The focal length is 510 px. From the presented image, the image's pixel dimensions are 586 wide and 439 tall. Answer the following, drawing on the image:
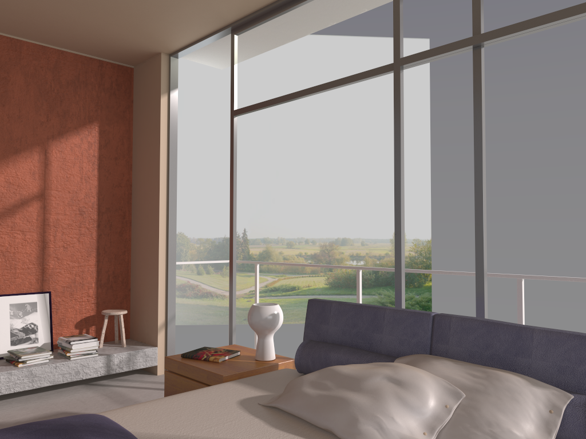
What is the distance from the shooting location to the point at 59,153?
4871 millimetres

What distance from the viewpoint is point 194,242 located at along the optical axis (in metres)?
21.7

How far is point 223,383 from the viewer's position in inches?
104

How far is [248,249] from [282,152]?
4.49 meters

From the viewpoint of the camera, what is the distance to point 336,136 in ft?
73.3

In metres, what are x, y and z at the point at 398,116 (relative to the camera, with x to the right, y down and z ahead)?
(0.64, -0.63, 3.10)

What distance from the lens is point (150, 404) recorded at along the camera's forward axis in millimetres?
2279

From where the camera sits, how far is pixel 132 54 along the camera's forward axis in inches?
199

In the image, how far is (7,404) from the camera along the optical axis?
403 cm

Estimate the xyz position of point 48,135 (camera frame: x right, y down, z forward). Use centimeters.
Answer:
(-232, -79, 480)

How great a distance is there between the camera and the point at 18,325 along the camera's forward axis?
4522 mm

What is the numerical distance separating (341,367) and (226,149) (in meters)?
20.3

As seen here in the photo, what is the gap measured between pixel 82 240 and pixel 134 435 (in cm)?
346

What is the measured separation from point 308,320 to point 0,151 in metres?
3.32

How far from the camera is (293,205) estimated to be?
22070 mm

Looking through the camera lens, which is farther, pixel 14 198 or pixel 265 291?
pixel 265 291

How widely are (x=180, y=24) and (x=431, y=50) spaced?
2.37 m

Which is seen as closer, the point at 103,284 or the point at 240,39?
the point at 240,39

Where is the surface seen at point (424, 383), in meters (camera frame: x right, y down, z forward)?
(0.51, 0.63, 1.96)

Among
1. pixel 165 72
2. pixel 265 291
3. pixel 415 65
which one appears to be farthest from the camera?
pixel 265 291

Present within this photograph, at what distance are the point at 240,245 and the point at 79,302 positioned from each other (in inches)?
664

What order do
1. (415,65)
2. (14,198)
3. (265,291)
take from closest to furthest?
(415,65) < (14,198) < (265,291)

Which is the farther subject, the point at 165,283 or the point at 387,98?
the point at 387,98
